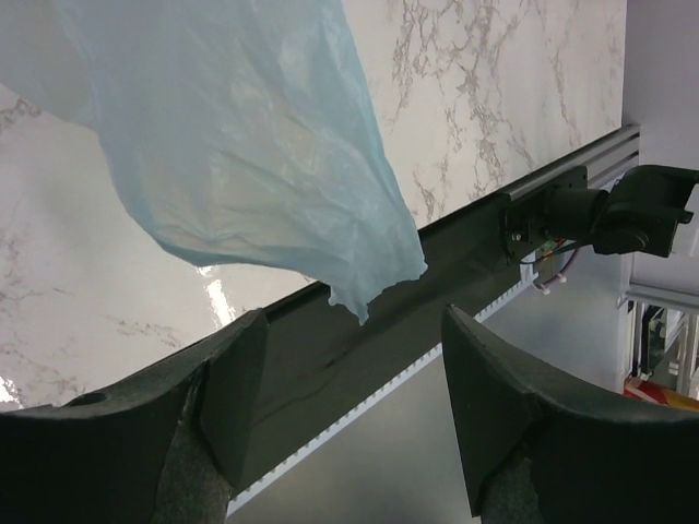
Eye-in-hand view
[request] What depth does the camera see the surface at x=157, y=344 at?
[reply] Its depth is about 262 millimeters.
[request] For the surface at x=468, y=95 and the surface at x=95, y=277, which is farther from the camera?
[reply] the surface at x=468, y=95
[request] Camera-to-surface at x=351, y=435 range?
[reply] The surface at x=351, y=435 sits about 386 millimeters away.
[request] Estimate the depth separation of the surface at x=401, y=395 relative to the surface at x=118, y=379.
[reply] Looks like 170 millimeters.
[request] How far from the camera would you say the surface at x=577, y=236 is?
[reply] Estimated at 487 millimeters.
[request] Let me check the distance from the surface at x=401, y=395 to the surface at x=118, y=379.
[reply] That's roughly 259 millimeters.
